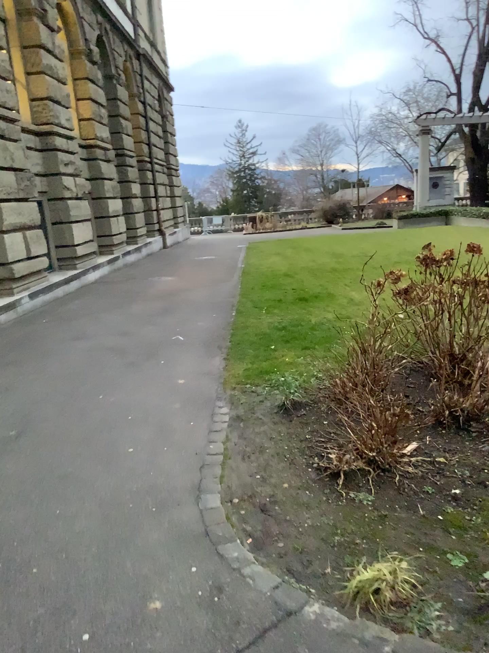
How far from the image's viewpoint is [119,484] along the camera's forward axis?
10.2 ft

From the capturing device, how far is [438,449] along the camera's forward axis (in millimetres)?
3168

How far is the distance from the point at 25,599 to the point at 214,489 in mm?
1088

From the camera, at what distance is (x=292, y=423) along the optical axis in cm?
378

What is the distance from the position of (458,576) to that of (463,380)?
1771 millimetres

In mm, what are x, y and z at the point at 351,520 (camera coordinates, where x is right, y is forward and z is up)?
(516, 2590, -959)

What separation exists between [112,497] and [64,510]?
0.26m

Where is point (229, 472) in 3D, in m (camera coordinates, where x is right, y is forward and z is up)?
(-0.08, 3.20, -0.90)

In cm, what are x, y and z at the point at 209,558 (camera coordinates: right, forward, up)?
(-15, 241, -106)

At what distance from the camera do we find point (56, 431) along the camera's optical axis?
3928 millimetres

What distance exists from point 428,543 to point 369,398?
1.07 meters

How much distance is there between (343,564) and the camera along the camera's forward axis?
7.59ft

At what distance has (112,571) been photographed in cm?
237

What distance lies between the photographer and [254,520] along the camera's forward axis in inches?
106

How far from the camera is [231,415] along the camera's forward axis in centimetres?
405

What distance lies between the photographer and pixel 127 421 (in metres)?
4.05

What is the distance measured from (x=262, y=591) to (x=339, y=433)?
1.36 meters
